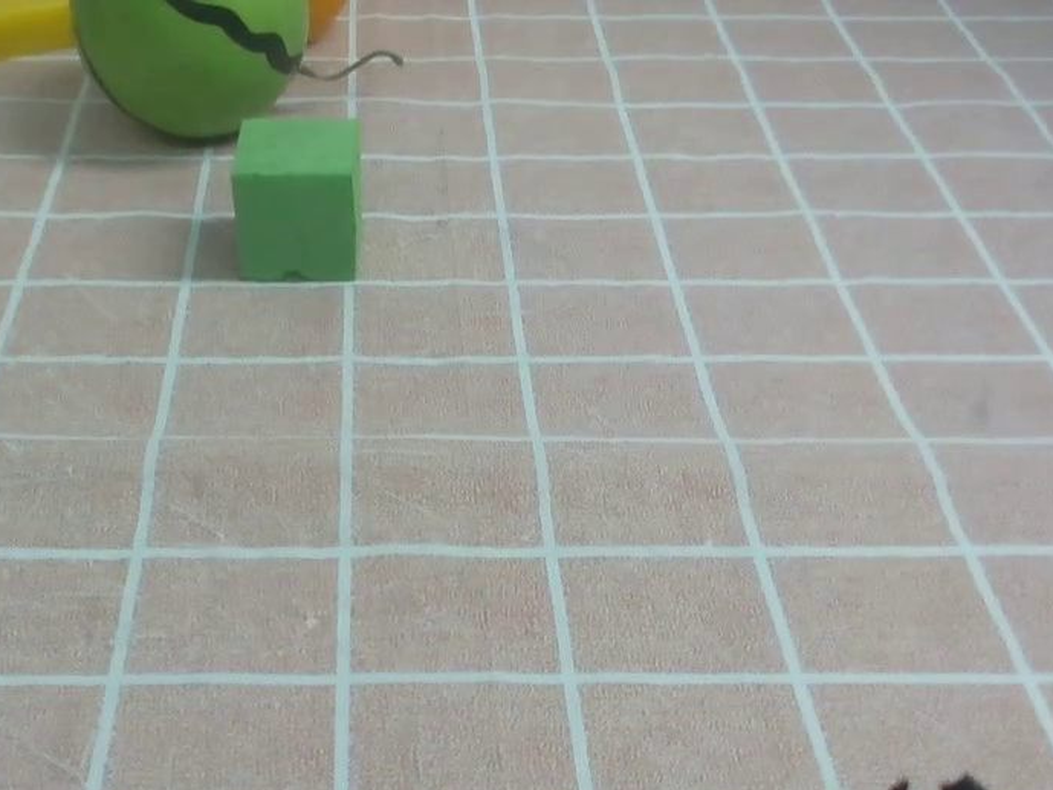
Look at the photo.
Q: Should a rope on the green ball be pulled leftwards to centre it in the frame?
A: no
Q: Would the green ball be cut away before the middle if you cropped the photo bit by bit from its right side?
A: no
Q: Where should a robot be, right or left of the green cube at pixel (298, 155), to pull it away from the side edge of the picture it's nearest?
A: right
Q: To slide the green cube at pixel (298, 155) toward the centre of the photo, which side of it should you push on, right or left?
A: left
